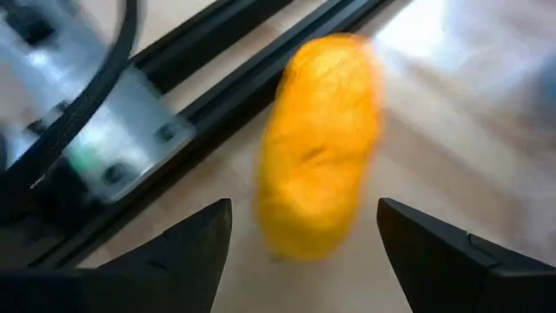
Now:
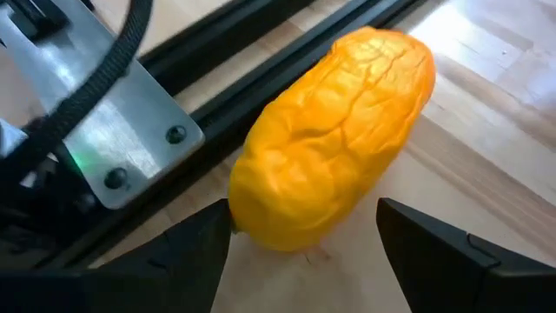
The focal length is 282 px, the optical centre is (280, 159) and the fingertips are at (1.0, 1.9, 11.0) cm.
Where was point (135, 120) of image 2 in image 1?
[129, 121]
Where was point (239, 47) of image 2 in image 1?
[222, 47]
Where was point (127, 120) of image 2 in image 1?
[121, 120]
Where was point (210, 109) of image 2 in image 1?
[198, 107]
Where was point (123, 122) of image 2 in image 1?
[118, 122]
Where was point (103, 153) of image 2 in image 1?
[102, 150]
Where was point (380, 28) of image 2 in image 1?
[345, 31]
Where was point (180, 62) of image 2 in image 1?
[168, 64]
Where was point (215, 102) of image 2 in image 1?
[202, 100]
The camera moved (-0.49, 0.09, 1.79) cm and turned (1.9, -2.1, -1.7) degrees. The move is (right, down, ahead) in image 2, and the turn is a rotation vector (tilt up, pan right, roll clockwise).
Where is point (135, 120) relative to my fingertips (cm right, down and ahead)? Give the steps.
Match in image 1: (129, 121)
Lens distortion: small
With the camera's turn undone = (129, 121) rotated by (-1.9, 2.1, 1.7) degrees = (144, 127)
Disparity in x = 144 - 135 = 9 px, too small to triangulate
Estimated depth: about 13.0 cm
Right of the camera = (x - centre x) * depth / focal length = (135 - 280) * 13.0 / 282 = -6.7 cm
Down from the camera = (y - centre y) * depth / focal length = (120 - 159) * 13.0 / 282 = -1.8 cm
From the fingertips = (right, down, depth) - fingertips = (-6.7, -1.8, 13.0) - (1.0, 1.9, 11.0) = (-7.7, -3.7, 2.0) cm
Between the fingers? no
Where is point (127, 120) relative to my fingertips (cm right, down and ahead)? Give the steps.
Match in image 1: (121, 120)
Lens distortion: small
With the camera's turn undone = (121, 120) rotated by (-1.9, 2.1, 1.7) degrees = (136, 126)
Disparity in x = 136 - 127 = 9 px, too small to triangulate
Estimated depth: about 13.0 cm
Right of the camera = (x - centre x) * depth / focal length = (127 - 280) * 13.0 / 282 = -7.1 cm
Down from the camera = (y - centre y) * depth / focal length = (120 - 159) * 13.0 / 282 = -1.8 cm
From the fingertips = (right, down, depth) - fingertips = (-7.1, -1.8, 13.0) - (1.0, 1.9, 11.0) = (-8.1, -3.7, 2.0) cm
Between the fingers? no
